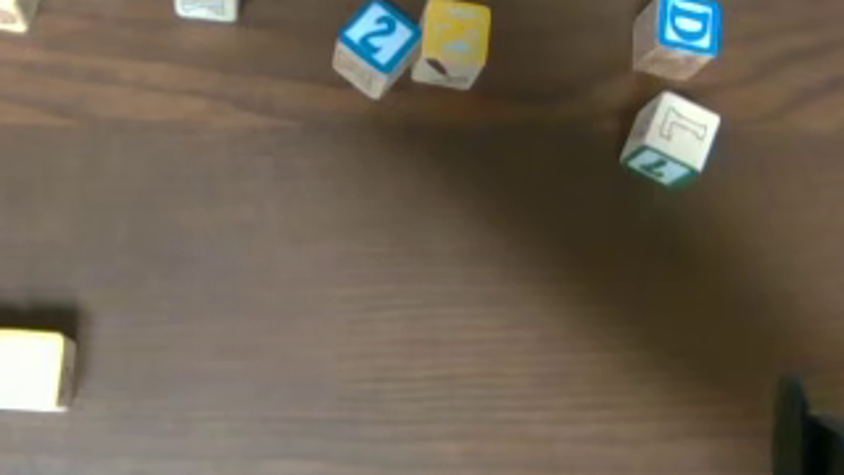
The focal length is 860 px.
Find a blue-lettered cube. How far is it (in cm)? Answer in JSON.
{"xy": [673, 35], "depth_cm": 41.0}
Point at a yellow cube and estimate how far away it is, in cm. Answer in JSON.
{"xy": [452, 22], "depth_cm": 40.0}
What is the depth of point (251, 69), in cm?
41.7
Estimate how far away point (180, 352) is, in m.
0.378
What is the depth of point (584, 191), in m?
0.417
